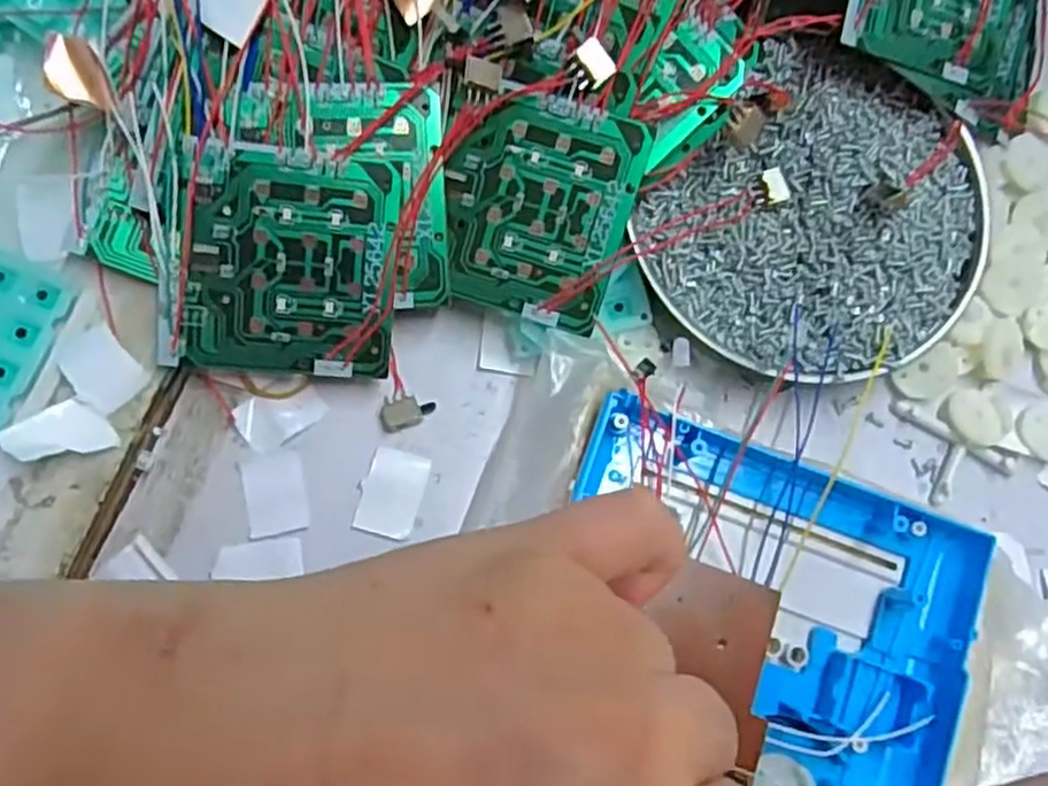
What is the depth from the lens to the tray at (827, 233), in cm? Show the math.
Opposite edges: (929, 101), (721, 357)
Physical span across the view ≈ 12.1 cm
Span in pixels = √((929 - 721)² + (357 - 101)²) = 330 px
Focal length ≈ 800 px
Depth = focal length · physical span / span in pixels = 800 · 12.1 / 330 = 29.3 cm
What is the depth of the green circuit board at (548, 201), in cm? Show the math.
Opposite edges: (568, 98), (502, 310)
Physical span across the view ≈ 7.4 cm
Span in pixels = √((568 - 502)² + (310 - 98)²) = 222 px
Depth = focal length · physical span / span in pixels = 800 · 7.4 / 222 = 26.7 cm
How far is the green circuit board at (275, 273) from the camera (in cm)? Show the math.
Opposite edges: (287, 153), (287, 371)
Physical span across the view ≈ 7.1 cm
Span in pixels = 371 - 153 = 218 px
Depth = focal length · physical span / span in pixels = 800 · 7.1 / 218 = 26.1 cm
